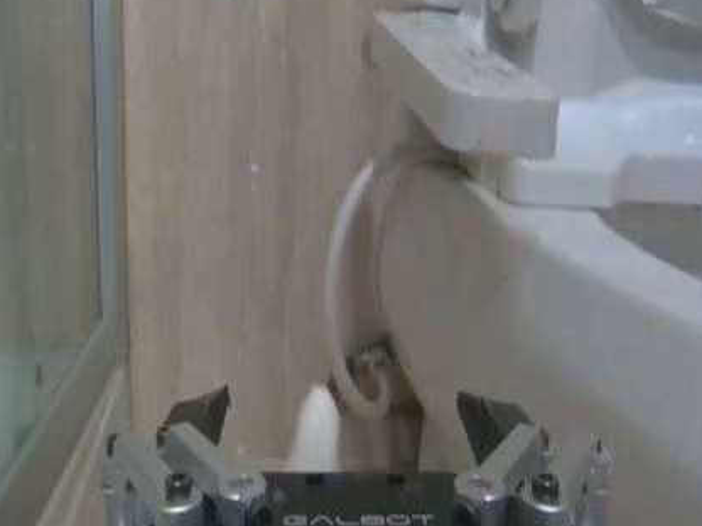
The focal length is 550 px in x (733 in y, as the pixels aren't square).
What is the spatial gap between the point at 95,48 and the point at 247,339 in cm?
33.3

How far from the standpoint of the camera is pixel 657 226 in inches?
18.32

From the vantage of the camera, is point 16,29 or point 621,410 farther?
point 16,29

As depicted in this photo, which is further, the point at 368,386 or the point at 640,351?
the point at 368,386

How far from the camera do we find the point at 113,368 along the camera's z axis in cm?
70.8

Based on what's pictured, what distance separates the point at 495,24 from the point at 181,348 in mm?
496

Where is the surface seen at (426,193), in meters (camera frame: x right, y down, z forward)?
(0.071, -0.052, 0.539)

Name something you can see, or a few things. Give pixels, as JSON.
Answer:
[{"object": "white brush handle", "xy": [316, 430]}]

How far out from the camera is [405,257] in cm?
59.5

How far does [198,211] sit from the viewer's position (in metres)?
0.70

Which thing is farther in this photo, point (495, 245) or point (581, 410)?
point (495, 245)

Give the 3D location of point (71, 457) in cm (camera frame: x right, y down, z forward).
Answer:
(-31.8, 16.5, 60.5)

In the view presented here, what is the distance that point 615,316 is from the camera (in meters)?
0.31

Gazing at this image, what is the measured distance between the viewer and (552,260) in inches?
14.05

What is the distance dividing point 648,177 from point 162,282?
1.822 ft

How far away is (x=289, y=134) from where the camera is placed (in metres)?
0.71

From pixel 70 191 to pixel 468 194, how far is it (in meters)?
0.45

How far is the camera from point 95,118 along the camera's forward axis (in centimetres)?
63.6
